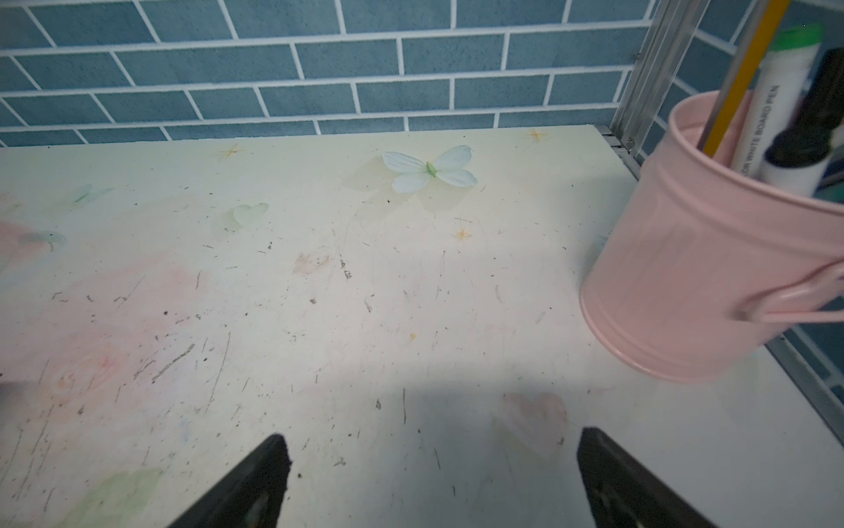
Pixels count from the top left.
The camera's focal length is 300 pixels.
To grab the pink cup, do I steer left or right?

right

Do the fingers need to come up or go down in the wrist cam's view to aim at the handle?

up

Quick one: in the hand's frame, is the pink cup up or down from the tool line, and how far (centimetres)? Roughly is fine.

4 up

